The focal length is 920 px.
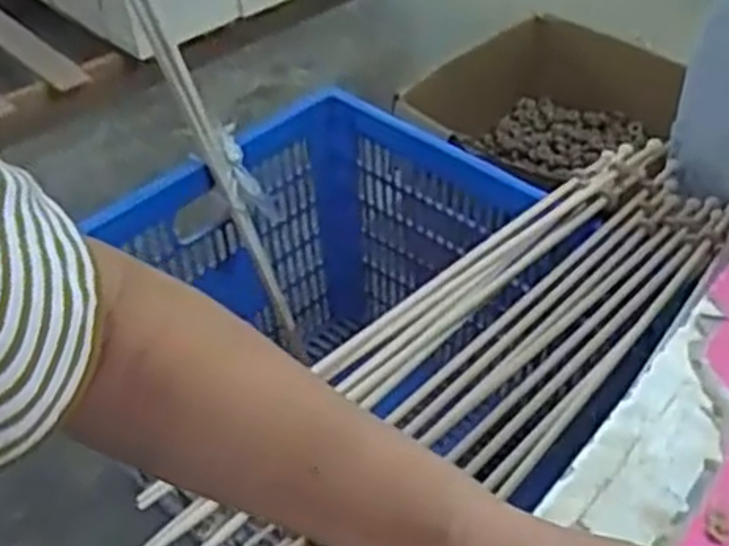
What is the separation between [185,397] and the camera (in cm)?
38.5

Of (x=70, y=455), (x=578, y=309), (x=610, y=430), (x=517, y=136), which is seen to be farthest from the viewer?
(x=517, y=136)

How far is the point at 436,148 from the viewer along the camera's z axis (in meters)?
1.139

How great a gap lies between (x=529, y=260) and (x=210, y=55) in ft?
4.042

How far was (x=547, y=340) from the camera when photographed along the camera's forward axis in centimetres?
92.4

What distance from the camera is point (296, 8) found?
1.988 m

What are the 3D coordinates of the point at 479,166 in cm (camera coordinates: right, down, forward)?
(13.9, -12.9, 109.8)

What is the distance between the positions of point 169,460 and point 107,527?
0.833 m

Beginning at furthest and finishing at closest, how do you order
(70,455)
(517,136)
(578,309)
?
(517,136) → (70,455) → (578,309)

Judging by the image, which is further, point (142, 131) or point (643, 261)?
point (142, 131)

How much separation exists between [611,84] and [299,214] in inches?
22.28

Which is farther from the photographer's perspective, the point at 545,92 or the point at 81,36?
the point at 81,36

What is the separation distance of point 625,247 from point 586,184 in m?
0.093

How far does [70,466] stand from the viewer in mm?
1191

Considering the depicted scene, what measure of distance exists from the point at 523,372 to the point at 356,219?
0.498m

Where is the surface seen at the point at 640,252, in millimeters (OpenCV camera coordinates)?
(300, -23, 974)

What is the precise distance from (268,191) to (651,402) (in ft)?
2.470

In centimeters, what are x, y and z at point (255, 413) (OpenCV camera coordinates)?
(-4.3, 5.7, 37.7)

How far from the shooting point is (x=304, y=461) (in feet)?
1.201

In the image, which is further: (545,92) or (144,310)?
(545,92)

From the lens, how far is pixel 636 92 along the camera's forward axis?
1.443 meters

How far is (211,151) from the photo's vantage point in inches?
44.20

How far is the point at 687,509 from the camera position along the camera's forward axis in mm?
470
